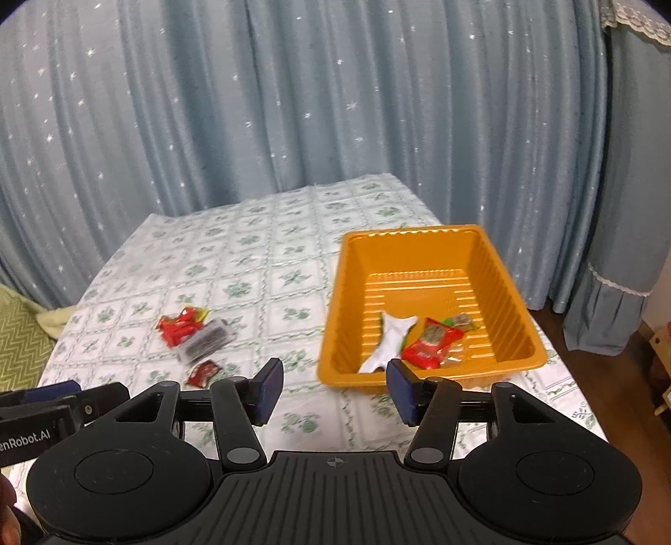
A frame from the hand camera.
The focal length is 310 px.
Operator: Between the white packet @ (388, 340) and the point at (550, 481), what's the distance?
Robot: around 30.3 cm
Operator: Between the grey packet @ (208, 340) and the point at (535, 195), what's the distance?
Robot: around 124.7 cm
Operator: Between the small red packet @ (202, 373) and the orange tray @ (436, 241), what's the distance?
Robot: around 37.6 cm
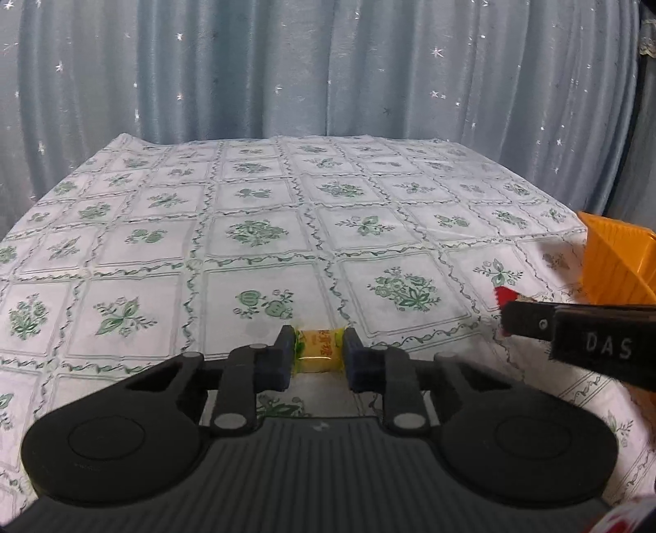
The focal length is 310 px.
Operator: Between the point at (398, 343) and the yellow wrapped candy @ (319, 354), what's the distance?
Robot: around 5.9 cm
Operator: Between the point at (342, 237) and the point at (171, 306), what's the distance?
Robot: around 15.2 cm
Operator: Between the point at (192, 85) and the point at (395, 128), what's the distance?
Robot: around 46.2 cm
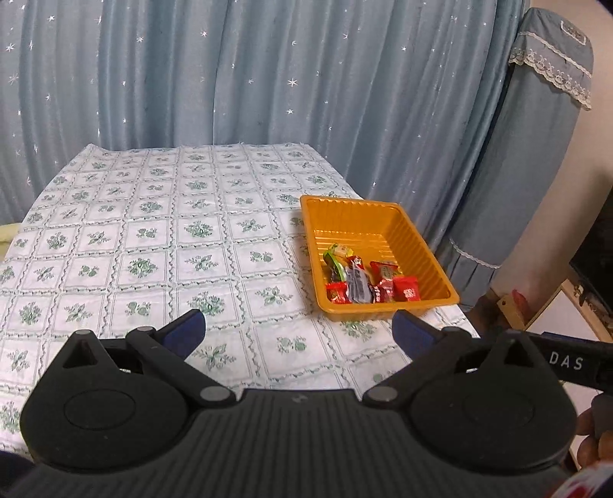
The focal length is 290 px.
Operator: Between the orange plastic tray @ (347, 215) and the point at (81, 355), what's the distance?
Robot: around 52.2 cm
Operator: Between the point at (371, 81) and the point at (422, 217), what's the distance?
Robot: around 78.6 cm
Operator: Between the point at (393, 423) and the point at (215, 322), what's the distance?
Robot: around 34.9 cm
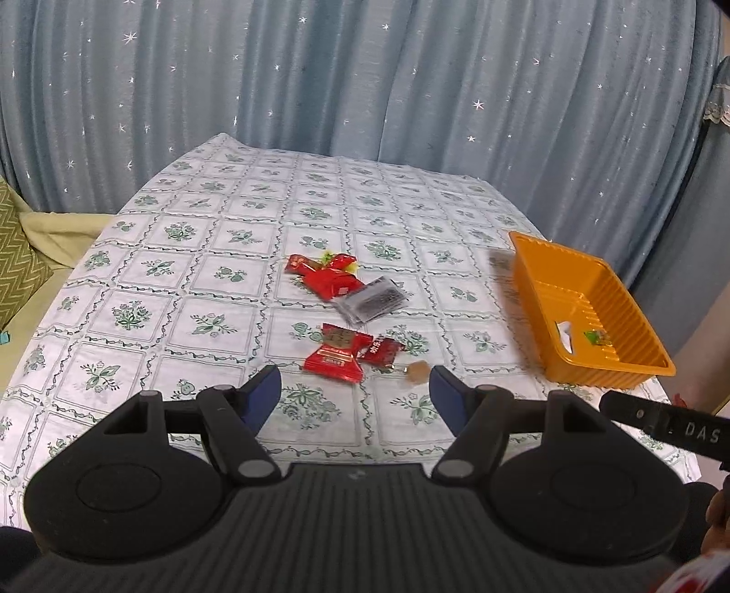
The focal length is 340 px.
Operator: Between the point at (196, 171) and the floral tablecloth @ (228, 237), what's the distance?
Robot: around 28.1 cm
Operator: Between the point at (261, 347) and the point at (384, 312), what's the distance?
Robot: around 14.9 cm
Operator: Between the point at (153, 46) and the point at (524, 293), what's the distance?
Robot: around 100.7 cm
